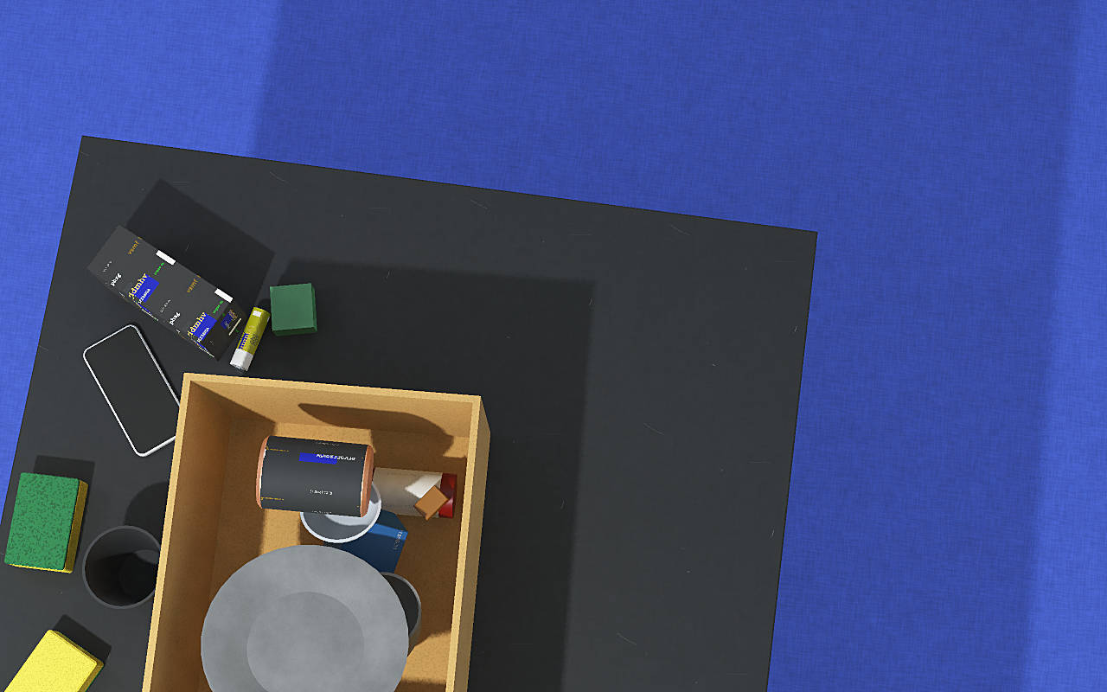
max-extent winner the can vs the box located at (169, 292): box
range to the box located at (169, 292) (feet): 6
